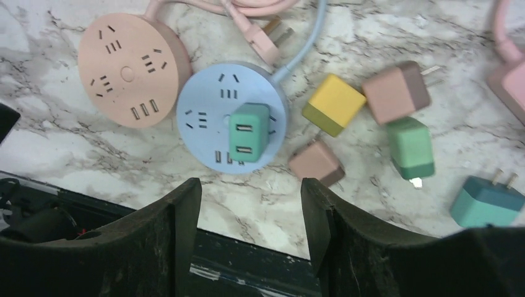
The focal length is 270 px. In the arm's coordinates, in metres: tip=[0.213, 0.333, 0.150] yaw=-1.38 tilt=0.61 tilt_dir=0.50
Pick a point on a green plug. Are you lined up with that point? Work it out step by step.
Green plug: at (409, 133)
Spot straight below the gripper: (280, 136)
Gap right in the picture ≈ 0.108 m
Gap up in the picture ≈ 0.010 m
Picture right, in the arm's axes = (cos(yaw), sin(yaw)) = (cos(-1.38), sin(-1.38)) = (0.190, -0.982)
Picture up, in the arm's axes = (-sin(yaw), cos(yaw)) = (0.982, 0.190)
Move = gap right * picture right + gap up * picture up = 0.108 * (0.190, -0.982) + 0.010 * (0.982, 0.190) = (0.030, -0.104) m
New position = tip + move = (0.213, 0.333) + (0.030, -0.104) = (0.243, 0.229) m
Distance to move = sqrt(0.030^2 + (-0.104)^2) = 0.108 m
Lined up (within 0.02 m)? 0.108 >= 0.02, so no
